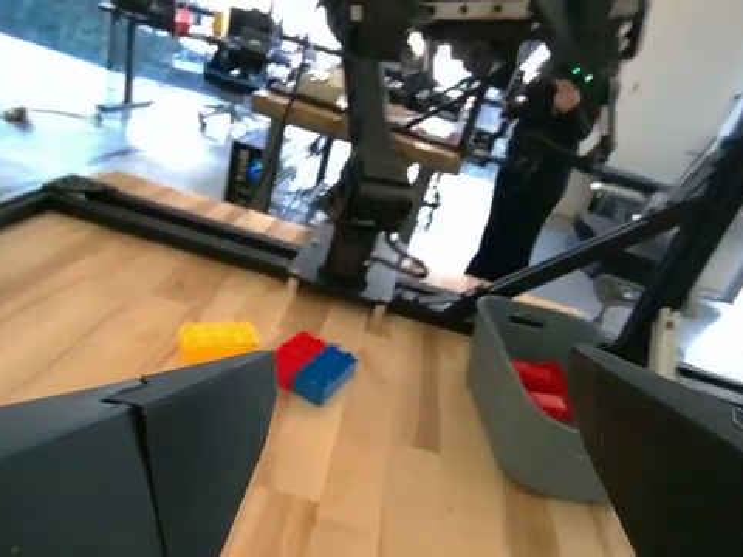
Drawing a vertical line through the blue block at (330, 370), how many of the yellow studded block at (209, 341) and the blue block at (330, 370) lie strictly to its left in the picture: one or none?
Options: one | none
one
Suppose a tracker confused the two and placed the yellow studded block at (209, 341) at the blue block at (330, 370)'s location. In the image, is its error toward the left or right?
Options: left | right
right
